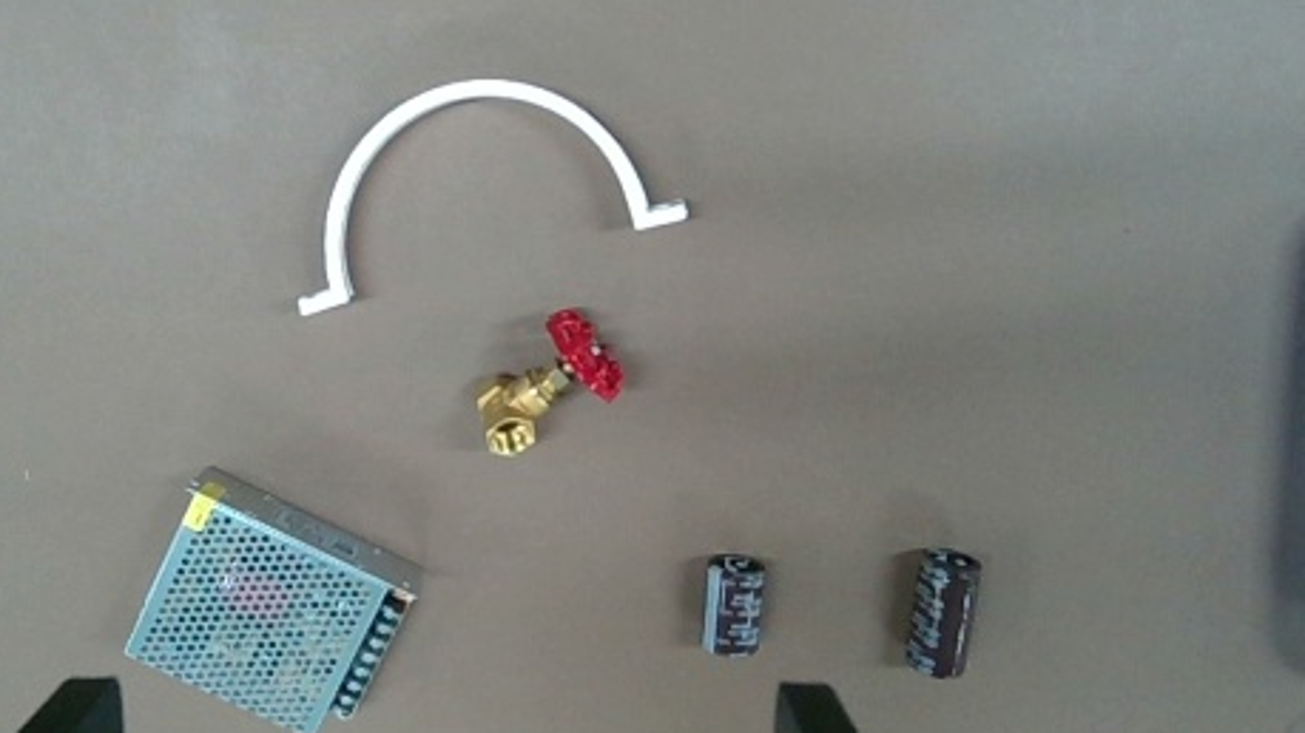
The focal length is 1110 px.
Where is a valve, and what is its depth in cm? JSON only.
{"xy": [513, 402], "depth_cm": 55.4}
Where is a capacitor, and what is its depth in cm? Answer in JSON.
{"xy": [942, 620], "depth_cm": 56.7}
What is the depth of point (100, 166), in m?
0.57
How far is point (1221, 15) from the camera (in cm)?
54.1
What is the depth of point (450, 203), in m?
0.56
